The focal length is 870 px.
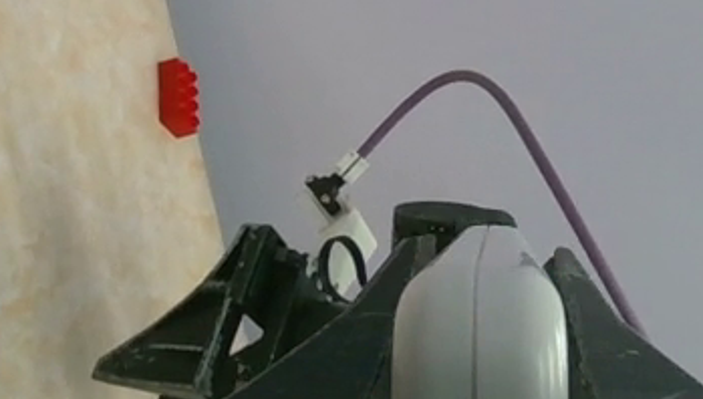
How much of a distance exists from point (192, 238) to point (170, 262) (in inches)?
2.14

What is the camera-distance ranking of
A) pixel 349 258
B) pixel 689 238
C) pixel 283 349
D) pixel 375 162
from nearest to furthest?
pixel 283 349 < pixel 349 258 < pixel 689 238 < pixel 375 162

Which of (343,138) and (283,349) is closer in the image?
(283,349)

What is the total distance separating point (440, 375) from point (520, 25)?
797 millimetres

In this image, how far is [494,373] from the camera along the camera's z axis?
0.08 m

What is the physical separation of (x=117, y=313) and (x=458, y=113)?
38.0 cm

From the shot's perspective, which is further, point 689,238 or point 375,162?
point 375,162

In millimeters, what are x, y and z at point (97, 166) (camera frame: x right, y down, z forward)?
(-177, -25, 654)

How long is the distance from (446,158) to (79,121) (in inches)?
13.76

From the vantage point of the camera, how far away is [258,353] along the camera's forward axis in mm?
495

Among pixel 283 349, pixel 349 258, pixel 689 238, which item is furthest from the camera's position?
pixel 689 238

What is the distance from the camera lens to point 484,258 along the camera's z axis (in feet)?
0.30

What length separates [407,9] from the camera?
0.87m

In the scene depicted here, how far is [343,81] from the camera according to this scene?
2.885 feet

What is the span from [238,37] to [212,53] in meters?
0.03

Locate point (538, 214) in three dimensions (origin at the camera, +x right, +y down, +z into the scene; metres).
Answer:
(0.182, 0.014, 0.827)

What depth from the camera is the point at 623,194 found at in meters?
0.81

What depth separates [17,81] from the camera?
586 millimetres

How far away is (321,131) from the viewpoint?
34.77 inches

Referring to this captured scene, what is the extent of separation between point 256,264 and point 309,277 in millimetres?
39

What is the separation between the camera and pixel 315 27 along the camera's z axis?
2.915ft

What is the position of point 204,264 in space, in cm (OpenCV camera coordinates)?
(-12.3, 5.5, 78.3)
